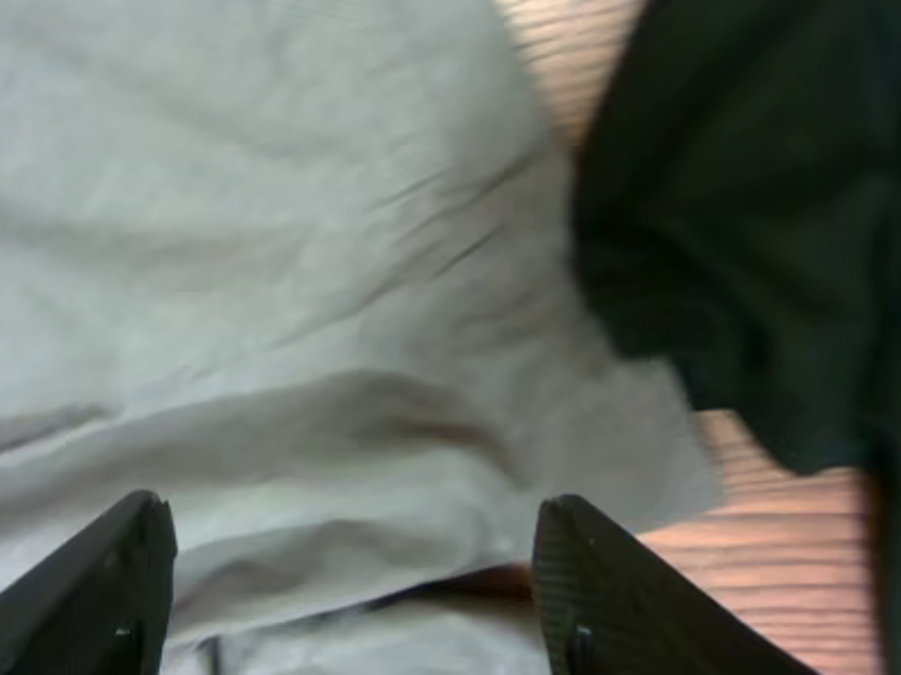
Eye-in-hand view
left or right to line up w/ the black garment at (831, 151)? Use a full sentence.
To line up with the black garment at (831, 151), the gripper must shift right.
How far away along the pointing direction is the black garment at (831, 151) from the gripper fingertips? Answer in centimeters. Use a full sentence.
The remaining forward travel before the fingers are even with the black garment at (831, 151) is 12.1 cm.
